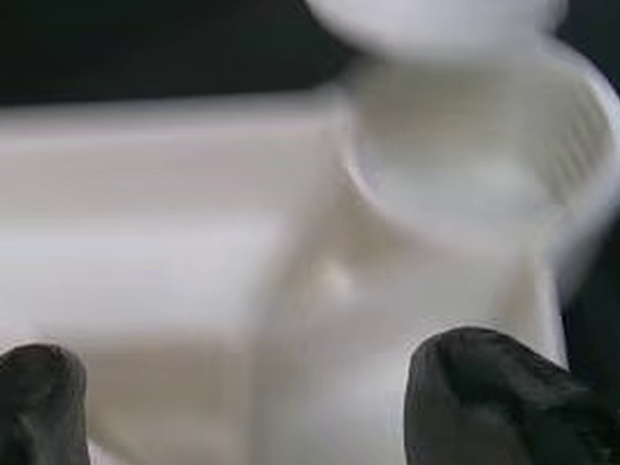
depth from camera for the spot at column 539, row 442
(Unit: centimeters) 7.5
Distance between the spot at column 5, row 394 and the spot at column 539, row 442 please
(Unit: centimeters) 4.4
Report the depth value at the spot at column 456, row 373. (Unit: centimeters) 9.0
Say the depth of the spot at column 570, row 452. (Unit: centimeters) 7.4
